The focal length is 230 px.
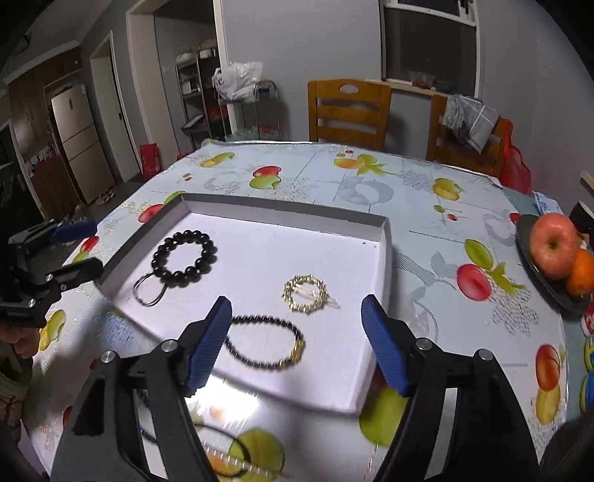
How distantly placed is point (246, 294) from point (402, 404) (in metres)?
0.171

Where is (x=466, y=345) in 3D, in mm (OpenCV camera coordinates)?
(158, 94, 149)

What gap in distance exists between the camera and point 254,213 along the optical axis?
287mm

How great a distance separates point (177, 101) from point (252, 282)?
2.609 m

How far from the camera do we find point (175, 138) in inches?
81.99

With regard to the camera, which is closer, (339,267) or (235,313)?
(235,313)

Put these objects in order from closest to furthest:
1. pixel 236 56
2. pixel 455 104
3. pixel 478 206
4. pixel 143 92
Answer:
pixel 478 206 < pixel 455 104 < pixel 236 56 < pixel 143 92

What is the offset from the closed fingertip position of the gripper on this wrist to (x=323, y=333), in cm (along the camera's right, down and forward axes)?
(2.3, 3.8, 5.0)

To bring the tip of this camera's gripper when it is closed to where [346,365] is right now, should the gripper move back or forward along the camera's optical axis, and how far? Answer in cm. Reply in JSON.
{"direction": "forward", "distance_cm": 2.7}

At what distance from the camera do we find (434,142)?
82.6cm

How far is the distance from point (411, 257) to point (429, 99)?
1.062 meters

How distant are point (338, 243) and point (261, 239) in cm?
9.0

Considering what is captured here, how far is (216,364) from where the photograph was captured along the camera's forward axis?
0.162m

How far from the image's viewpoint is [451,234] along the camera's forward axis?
0.256 meters

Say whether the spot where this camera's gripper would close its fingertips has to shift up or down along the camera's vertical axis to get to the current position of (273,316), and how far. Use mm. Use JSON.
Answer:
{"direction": "down", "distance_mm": 28}

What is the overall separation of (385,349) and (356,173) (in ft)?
1.164

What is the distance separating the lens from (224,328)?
0.102m

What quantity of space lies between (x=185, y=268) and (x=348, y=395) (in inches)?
8.40

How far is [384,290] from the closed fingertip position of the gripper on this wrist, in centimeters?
8.2

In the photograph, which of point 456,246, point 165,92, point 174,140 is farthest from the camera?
point 174,140

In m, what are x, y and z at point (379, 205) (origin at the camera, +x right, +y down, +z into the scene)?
(0.123, -0.055, 0.312)

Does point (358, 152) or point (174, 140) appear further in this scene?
point (174, 140)

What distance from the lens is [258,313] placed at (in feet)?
0.650

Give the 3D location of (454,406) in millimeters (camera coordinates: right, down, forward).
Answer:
(128, 131, 112)

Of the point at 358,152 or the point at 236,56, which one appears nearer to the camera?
the point at 358,152

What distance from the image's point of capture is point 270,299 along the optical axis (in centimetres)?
20.9

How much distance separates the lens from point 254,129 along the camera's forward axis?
1049 millimetres
